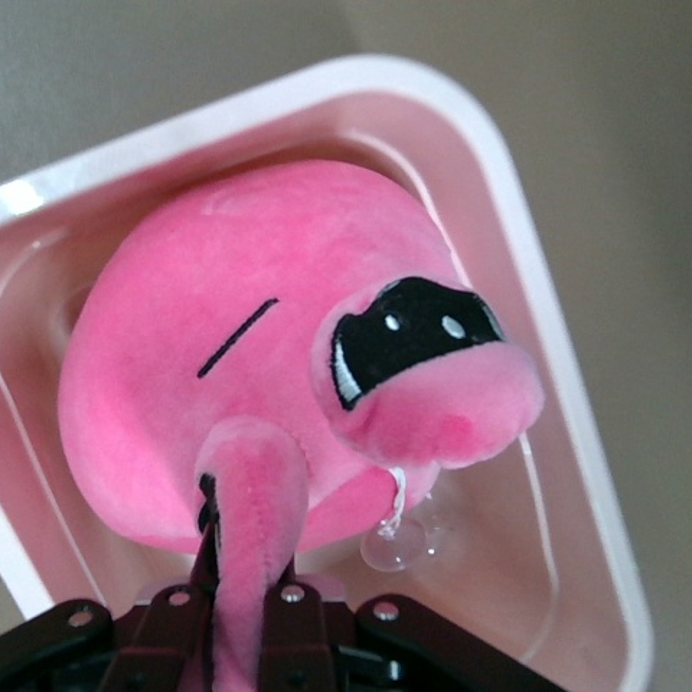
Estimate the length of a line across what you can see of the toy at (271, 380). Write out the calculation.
True span ~ 13.5 cm
Endpoints: (153, 212), (374, 526)
Apparent span = sqrt((374 - 153)**2 + (526 - 212)**2) = 384 px
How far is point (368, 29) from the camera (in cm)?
34.3
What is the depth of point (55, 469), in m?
0.246
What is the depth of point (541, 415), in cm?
24.6
